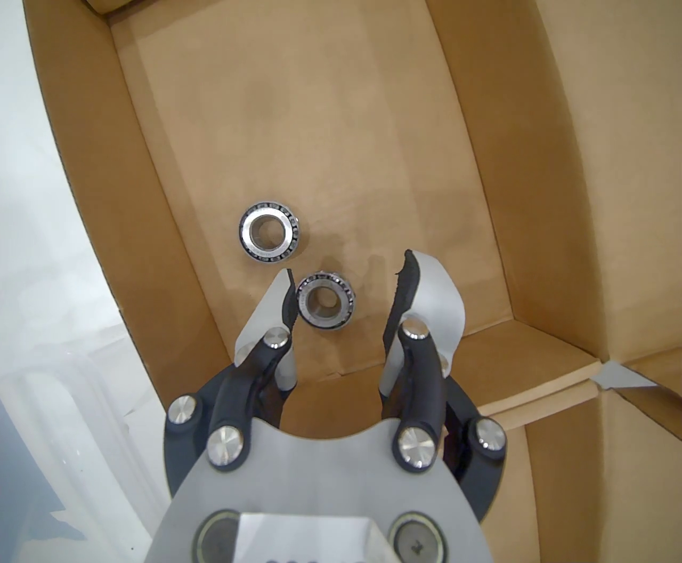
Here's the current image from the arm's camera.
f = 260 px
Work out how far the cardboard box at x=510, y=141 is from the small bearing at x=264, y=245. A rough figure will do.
Just about 15 cm.
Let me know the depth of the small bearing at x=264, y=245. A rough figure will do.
It's about 16 cm away.
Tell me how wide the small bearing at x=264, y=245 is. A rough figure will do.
4 cm wide.
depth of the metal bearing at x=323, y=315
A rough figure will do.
Approximately 16 cm.
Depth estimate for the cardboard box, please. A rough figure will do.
13 cm or so.
